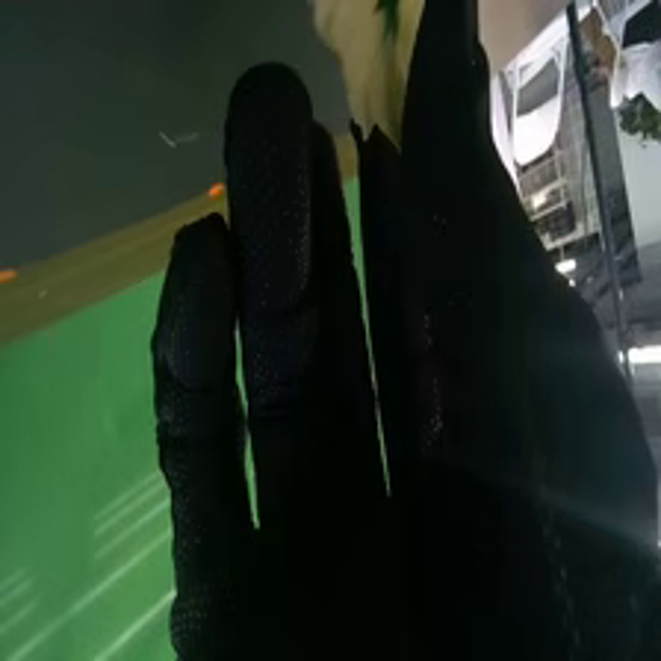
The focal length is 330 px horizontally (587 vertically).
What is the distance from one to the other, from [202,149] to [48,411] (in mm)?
264

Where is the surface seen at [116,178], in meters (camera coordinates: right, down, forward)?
(-0.136, -0.053, 0.207)

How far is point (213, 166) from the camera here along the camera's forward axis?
25.5 centimetres

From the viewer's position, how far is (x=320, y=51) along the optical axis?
0.712 feet

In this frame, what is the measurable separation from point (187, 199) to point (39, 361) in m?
0.210

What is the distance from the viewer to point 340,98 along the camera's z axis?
0.272 meters

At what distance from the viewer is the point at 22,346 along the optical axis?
0.333 metres

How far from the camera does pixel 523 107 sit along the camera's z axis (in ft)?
7.079

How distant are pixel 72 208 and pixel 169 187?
6.0 centimetres

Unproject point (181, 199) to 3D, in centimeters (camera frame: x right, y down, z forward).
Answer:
(-12.3, -5.9, 26.8)

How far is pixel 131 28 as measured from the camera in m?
0.140

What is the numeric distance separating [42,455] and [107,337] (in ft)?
0.290

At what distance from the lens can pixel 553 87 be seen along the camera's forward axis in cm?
212.5

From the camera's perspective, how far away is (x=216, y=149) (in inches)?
9.41

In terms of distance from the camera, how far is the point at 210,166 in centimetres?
25.2

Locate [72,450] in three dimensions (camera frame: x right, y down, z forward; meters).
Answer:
(-0.281, 0.074, 0.355)
